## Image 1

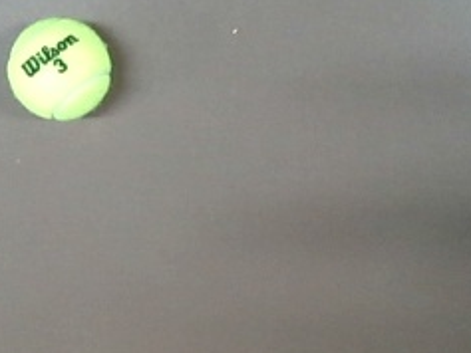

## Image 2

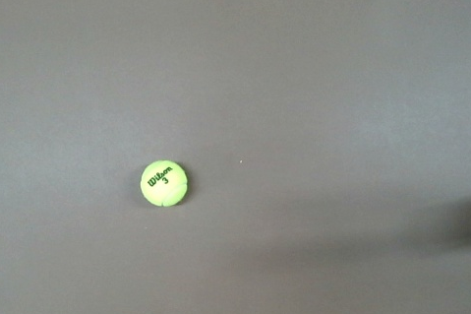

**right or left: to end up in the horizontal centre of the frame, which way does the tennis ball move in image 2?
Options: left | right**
right

